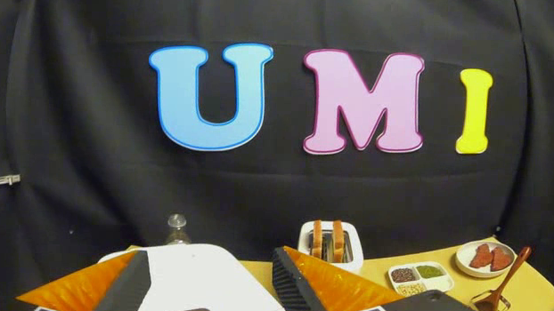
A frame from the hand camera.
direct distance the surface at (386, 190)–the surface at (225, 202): 44.9 cm.
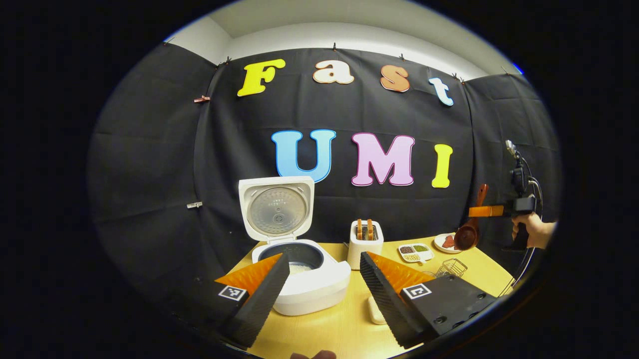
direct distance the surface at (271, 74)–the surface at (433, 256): 136.8 cm.
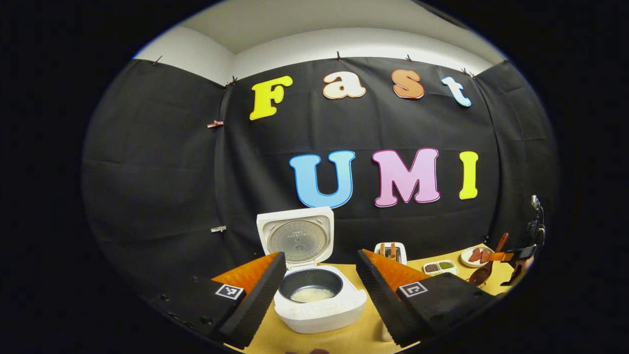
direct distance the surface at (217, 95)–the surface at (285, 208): 100.1 cm.
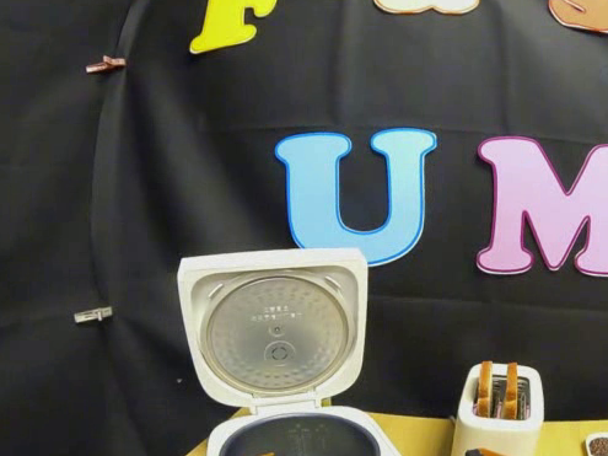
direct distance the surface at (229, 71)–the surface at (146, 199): 39.3 cm.
